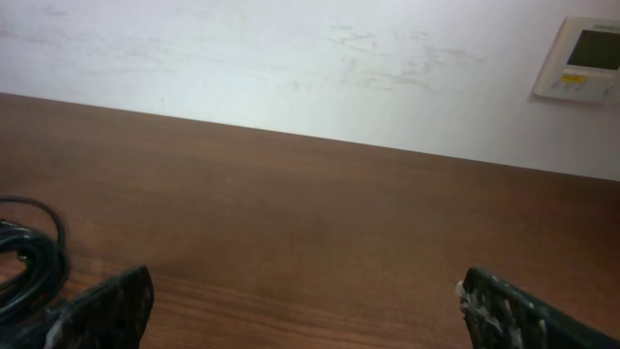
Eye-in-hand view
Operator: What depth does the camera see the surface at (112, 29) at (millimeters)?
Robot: 576 millimeters.
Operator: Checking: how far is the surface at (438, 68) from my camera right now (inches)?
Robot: 21.4 inches.
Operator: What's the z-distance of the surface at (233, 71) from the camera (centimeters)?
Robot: 58.7 centimeters.
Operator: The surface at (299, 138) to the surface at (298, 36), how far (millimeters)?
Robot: 186 millimeters.
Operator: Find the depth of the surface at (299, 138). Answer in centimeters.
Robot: 62.5 centimeters.
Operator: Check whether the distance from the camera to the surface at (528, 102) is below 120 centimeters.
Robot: Yes.
